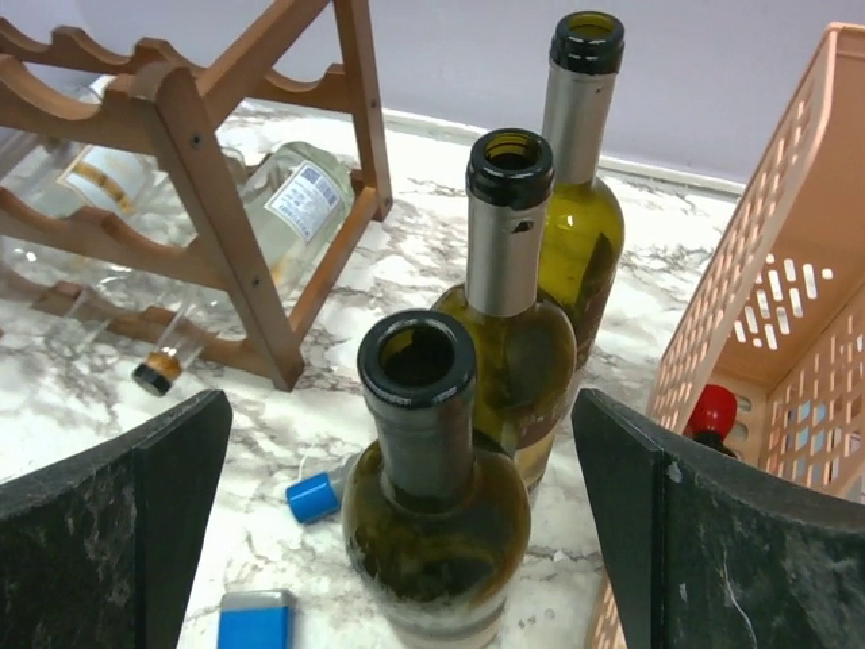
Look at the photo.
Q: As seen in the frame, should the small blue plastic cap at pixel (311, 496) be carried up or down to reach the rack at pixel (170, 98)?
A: up
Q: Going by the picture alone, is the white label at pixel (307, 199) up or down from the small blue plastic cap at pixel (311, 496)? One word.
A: up
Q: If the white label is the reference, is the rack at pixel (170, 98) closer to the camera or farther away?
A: closer
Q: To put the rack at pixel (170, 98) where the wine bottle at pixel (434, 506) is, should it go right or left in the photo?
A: right
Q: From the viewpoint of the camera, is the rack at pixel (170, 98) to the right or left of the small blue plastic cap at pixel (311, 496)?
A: left
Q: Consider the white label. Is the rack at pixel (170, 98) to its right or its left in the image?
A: left
